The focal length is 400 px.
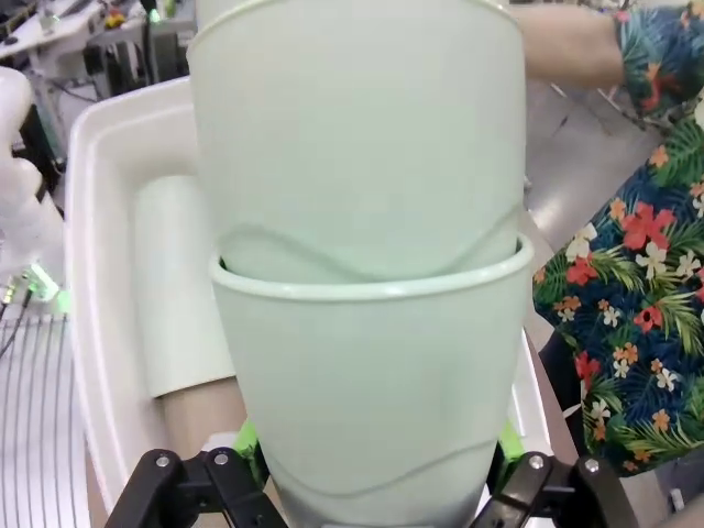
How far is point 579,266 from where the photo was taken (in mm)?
528

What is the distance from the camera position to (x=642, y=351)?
418 millimetres

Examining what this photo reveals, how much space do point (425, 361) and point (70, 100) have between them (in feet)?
7.981

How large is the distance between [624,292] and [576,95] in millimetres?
4059

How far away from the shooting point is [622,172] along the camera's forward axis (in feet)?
8.577

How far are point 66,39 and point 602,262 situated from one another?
234.3cm

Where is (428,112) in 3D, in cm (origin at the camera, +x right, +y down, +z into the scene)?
(1.1, -2.5, 5.5)

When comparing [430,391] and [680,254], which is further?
[680,254]

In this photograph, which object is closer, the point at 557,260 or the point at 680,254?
the point at 680,254

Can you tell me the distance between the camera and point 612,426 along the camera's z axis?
1.489 feet

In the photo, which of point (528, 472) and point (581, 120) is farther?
point (581, 120)

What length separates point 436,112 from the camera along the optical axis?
0.055m

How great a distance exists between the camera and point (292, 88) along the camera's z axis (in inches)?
2.11

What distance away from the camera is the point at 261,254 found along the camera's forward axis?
6.7cm

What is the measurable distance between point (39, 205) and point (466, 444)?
2.298 feet

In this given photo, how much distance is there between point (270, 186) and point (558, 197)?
2.581 m

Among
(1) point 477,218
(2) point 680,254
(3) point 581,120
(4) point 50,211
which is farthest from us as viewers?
(3) point 581,120

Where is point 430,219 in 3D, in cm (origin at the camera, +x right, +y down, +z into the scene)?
(1.2, -1.0, 6.1)

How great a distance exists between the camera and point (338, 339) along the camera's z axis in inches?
2.52

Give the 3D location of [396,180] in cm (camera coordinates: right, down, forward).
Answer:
(0.7, -1.5, 5.8)

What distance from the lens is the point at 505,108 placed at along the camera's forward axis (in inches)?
2.41

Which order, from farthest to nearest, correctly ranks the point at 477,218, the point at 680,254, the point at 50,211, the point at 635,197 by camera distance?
1. the point at 50,211
2. the point at 635,197
3. the point at 680,254
4. the point at 477,218

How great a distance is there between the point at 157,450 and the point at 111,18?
88.13 inches
